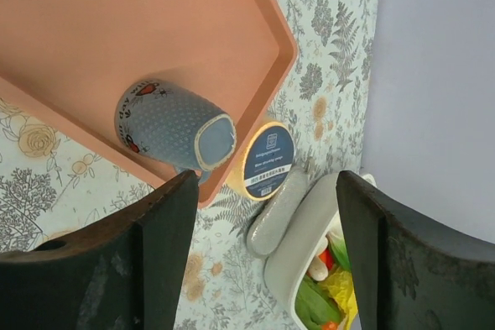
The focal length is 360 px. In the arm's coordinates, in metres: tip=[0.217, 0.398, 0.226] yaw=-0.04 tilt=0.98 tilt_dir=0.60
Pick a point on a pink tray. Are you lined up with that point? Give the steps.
Pink tray: at (77, 11)
Where the gripper would land if lowered vertically: (65, 98)
Offset right in the picture: about 0.020 m
Offset up in the picture: about 0.062 m
Picture right, in the arm's axes = (cos(yaw), sin(yaw)) = (cos(-0.04), sin(-0.04)) = (0.999, -0.040)
Picture up, in the arm's axes = (-sin(yaw), cos(yaw)) = (0.040, 0.999)
Move = offset right * picture right + offset up * picture up = 0.020 * (0.999, -0.040) + 0.062 * (0.040, 0.999) = (0.022, 0.061) m
Goal = tip + move = (0.217, 0.398) + (0.022, 0.061) = (0.239, 0.459) m
Distance to move = sqrt(0.022^2 + 0.061^2) = 0.065 m
Lined up (within 0.02 m)? 0.065 >= 0.02, so no
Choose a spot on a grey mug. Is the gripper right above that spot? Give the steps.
Grey mug: at (174, 133)
Where the gripper would land if lowered vertically: (65, 98)
Offset right in the picture: about 0.044 m
Offset up in the picture: about -0.023 m
Picture right, in the arm's axes = (cos(yaw), sin(yaw)) = (cos(-0.04), sin(-0.04)) = (0.999, -0.040)
Picture up, in the arm's axes = (-sin(yaw), cos(yaw)) = (0.040, 0.999)
Move = offset right * picture right + offset up * picture up = 0.044 * (0.999, -0.040) + (-0.023) * (0.040, 0.999) = (0.043, -0.025) m
Goal = tip + move = (0.217, 0.398) + (0.043, -0.025) = (0.260, 0.373) m
Distance to move = sqrt(0.043^2 + (-0.025)^2) = 0.050 m
Lined up (within 0.02 m)? 0.050 >= 0.02, so no
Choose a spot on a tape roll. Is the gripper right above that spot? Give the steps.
Tape roll: at (266, 162)
Where the gripper would land if lowered vertically: (65, 98)
Offset right in the picture: about 0.211 m
Offset up in the picture: about -0.124 m
Picture right, in the arm's axes = (cos(yaw), sin(yaw)) = (cos(-0.04), sin(-0.04)) = (0.999, -0.040)
Picture up, in the arm's axes = (-sin(yaw), cos(yaw)) = (0.040, 0.999)
Move = offset right * picture right + offset up * picture up = 0.211 * (0.999, -0.040) + (-0.124) * (0.040, 0.999) = (0.206, -0.132) m
Goal = tip + move = (0.217, 0.398) + (0.206, -0.132) = (0.423, 0.266) m
Distance to move = sqrt(0.206^2 + (-0.132)^2) = 0.245 m
Lined up (within 0.02 m)? 0.245 >= 0.02, so no
